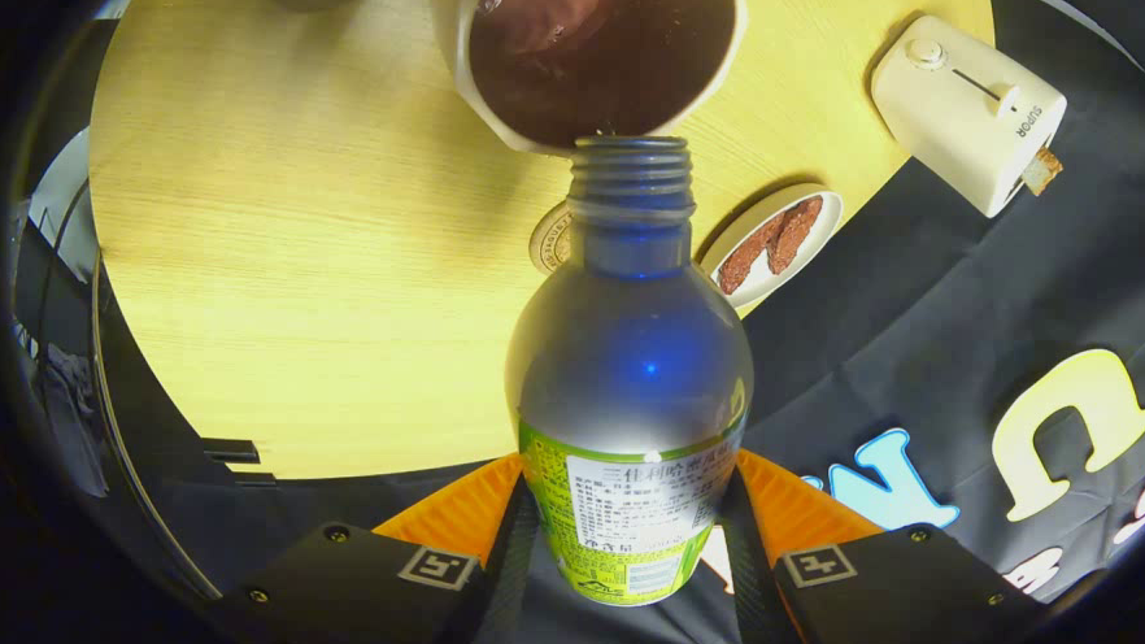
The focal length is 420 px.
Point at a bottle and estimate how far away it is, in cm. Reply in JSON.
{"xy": [627, 369], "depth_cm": 8.3}
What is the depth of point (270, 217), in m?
0.169
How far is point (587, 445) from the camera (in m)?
0.085
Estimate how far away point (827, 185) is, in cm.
43.4
